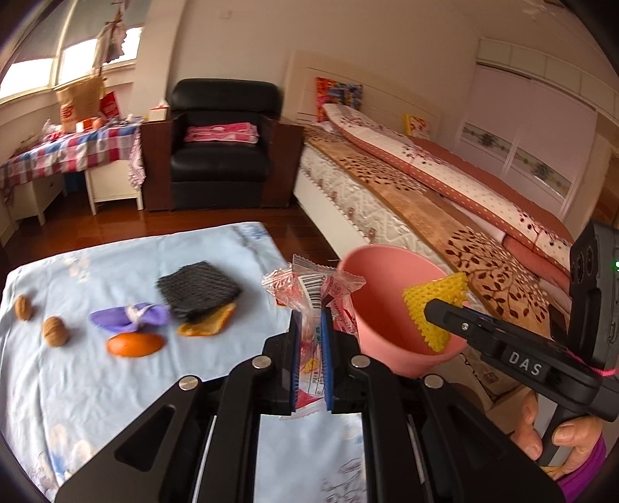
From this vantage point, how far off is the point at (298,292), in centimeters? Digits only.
13.2
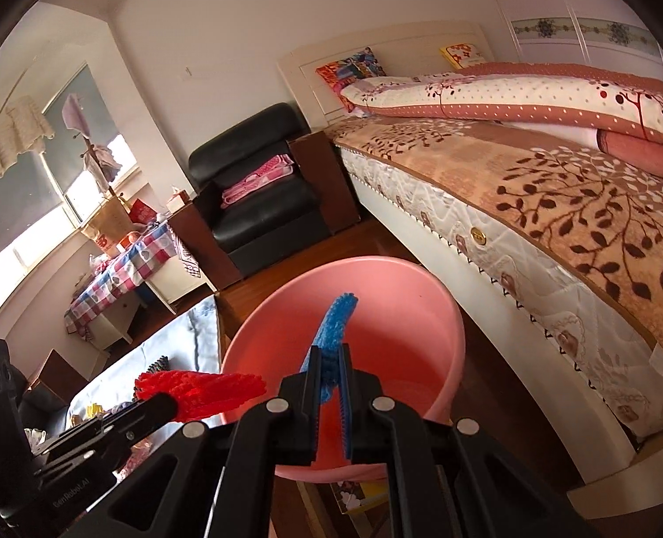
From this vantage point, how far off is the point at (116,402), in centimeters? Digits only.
31.8
